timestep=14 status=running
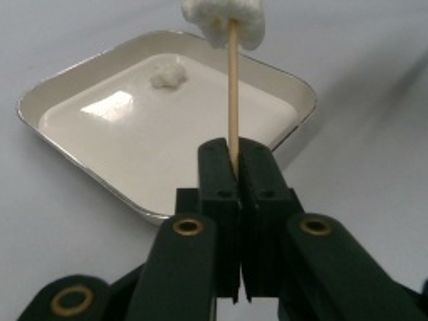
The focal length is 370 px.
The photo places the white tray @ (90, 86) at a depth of 25.7 cm.
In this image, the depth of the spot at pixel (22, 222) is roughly 17.7 cm.
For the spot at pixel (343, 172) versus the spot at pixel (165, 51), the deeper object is the spot at pixel (165, 51).
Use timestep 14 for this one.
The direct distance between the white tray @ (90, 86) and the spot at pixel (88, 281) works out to 22.1 cm.
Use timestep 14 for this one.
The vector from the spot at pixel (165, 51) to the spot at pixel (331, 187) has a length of 17.4 cm.
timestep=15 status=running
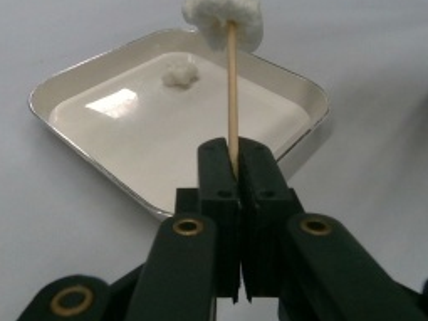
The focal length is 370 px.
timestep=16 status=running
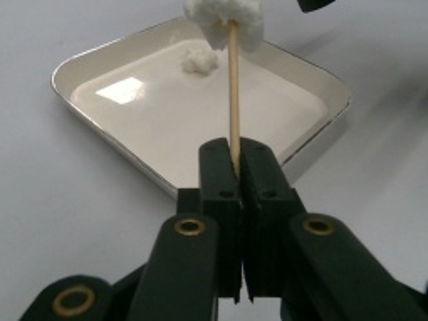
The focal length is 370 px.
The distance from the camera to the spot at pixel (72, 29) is 29.4 cm.
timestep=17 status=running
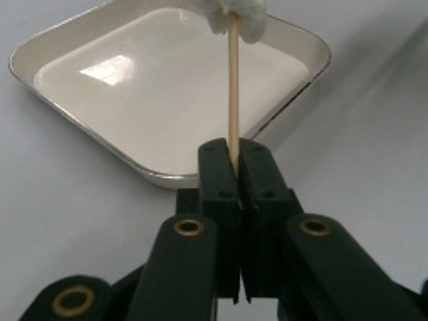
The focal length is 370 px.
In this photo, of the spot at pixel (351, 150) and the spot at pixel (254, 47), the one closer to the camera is the spot at pixel (351, 150).
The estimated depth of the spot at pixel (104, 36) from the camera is 24.7 cm.
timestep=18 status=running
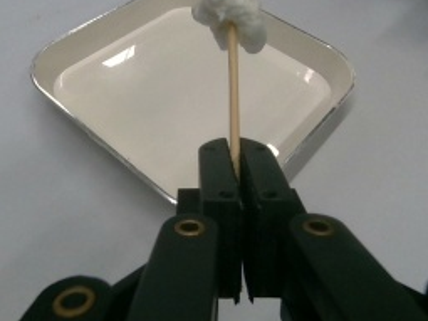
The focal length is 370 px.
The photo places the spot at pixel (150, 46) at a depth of 24.0 cm.
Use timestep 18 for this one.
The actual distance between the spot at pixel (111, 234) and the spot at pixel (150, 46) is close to 13.4 cm.
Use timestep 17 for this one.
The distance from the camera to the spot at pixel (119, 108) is 20.2 cm.
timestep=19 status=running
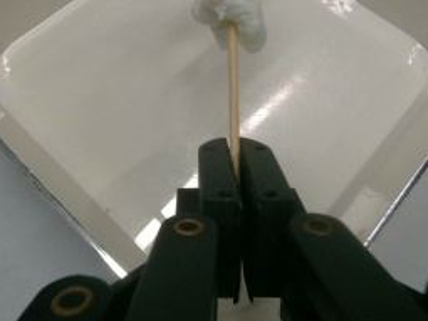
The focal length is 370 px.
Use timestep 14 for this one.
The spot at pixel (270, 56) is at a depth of 31.2 cm.
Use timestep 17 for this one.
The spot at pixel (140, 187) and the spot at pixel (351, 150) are 11.1 cm apart.
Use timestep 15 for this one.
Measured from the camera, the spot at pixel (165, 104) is 24.7 cm away.
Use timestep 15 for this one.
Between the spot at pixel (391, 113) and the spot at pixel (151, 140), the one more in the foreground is the spot at pixel (151, 140).
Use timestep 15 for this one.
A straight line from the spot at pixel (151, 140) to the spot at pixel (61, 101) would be 7.1 cm long.
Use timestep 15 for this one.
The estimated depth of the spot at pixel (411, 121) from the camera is 26.1 cm.
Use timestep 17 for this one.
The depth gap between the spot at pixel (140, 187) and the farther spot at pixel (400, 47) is 9.5 cm.
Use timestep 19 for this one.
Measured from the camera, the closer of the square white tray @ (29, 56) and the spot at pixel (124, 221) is the spot at pixel (124, 221).
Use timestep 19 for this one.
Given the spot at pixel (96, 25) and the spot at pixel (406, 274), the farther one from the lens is the spot at pixel (96, 25).
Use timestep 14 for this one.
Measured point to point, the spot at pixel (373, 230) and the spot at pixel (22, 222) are 17.6 cm apart.
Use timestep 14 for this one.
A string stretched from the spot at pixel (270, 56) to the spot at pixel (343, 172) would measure 13.7 cm.
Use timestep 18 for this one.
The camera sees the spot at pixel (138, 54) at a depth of 23.5 cm.
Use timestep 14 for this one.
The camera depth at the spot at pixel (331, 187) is 20.8 cm.
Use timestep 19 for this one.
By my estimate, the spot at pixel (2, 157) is 12.3 cm from the camera.
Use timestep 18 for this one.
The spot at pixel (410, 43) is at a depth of 28.0 cm.
